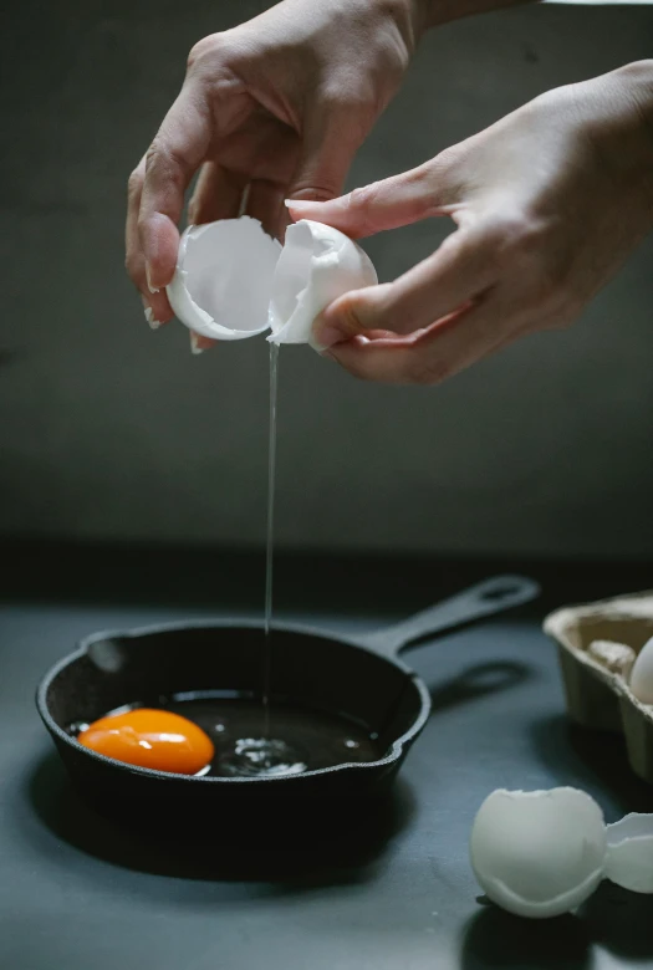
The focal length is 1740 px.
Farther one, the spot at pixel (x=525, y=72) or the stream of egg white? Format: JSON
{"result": "spot at pixel (x=525, y=72)"}
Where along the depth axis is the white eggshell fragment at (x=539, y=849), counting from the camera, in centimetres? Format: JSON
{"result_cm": 56.0}
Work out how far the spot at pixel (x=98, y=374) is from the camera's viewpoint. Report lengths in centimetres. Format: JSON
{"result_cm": 90.4}
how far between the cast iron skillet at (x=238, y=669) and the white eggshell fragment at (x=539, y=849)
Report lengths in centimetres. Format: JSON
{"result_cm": 21.5}
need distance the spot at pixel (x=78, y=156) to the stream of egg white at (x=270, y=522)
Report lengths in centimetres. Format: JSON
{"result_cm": 26.4}
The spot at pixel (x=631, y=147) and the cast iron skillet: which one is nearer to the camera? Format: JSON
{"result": "spot at pixel (x=631, y=147)"}
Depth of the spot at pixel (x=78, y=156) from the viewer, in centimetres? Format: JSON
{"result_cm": 87.6}
